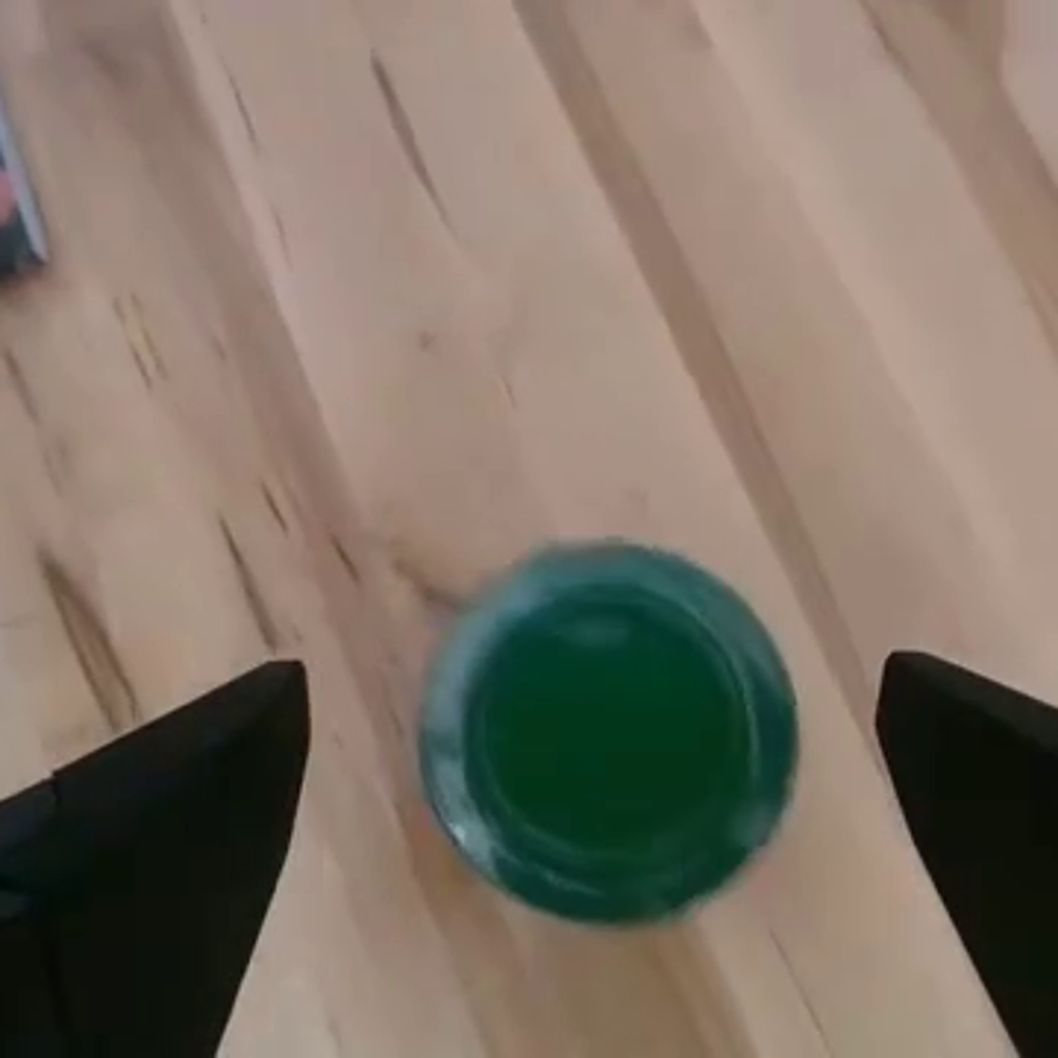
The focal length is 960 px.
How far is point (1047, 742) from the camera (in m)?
0.081
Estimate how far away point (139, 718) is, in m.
0.221
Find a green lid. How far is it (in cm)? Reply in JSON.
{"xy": [606, 718], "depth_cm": 11.1}
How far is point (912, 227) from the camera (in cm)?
23.6
